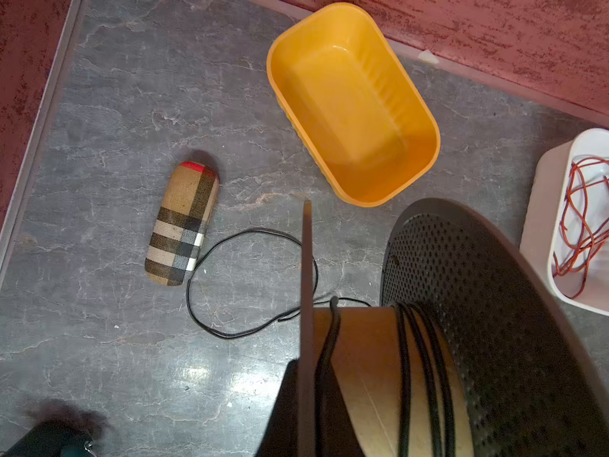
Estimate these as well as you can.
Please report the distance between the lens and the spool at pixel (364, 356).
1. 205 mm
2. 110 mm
2

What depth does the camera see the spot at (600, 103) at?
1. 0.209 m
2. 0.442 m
2

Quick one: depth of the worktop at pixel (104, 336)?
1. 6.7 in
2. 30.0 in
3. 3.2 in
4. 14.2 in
4

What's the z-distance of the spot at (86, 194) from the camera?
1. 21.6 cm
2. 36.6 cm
2

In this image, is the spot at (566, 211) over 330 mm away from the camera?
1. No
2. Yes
2

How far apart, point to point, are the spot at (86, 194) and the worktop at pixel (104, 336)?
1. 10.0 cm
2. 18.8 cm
2

